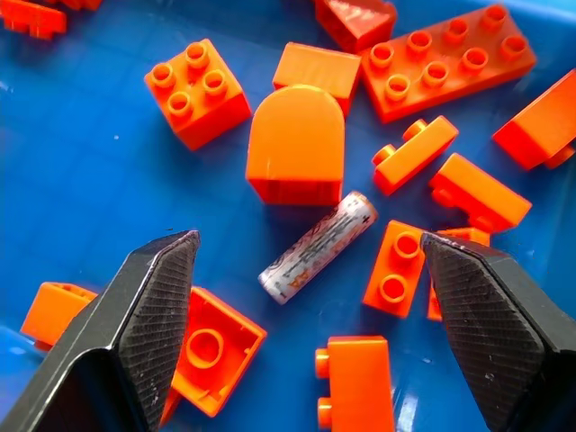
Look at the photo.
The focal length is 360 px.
**Question:** I need the width of the rounded orange block at (294, 166). Measure in centimeters. No need to be exact.
**Answer:** 3 centimetres wide.

**Question:** Tell me how long the battery at (351, 218) is, end to end. Measure in centimeters. No need to be exact.
**Answer:** 5 centimetres, roughly.

**Question:** How big is the rounded orange block at (294, 166) along its longest side (centimeters)? No need to be exact.
**Answer:** Estimated 4 centimetres.

**Question:** How far from the camera would you say the rounded orange block at (294, 166) is (centimeters)? No need to be exact.
**Answer:** The rounded orange block at (294, 166) sits about 11 centimetres away.

**Question:** What's the depth of the battery at (351, 218) in this frame (centimeters)? No need to be exact.
**Answer:** The camera is 12 centimetres from the battery at (351, 218).

